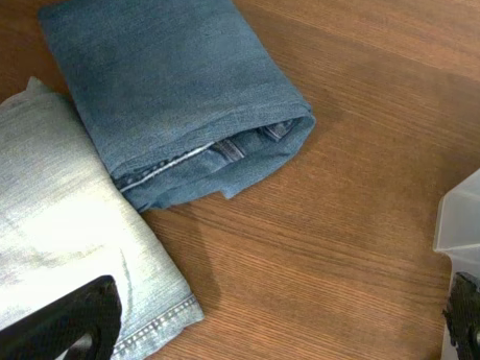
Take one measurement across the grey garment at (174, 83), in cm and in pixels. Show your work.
Real size ≈ 18.0 cm
Edges: (87, 127), (259, 42)
Size in the image = √((259 - 87)² + (127 - 42)²) = 192 px
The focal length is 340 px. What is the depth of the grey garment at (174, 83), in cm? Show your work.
Distance from the camera = focal length × real size / size in the image = 340 × 18.0 / 192 = 31.9 cm
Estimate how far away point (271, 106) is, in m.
0.310
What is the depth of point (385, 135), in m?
0.377
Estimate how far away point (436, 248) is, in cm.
33.7
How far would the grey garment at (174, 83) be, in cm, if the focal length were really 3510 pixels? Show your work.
Distance from the camera = focal length × real size / size in the image = 3510 × 18.0 / 192 = 329.1 cm
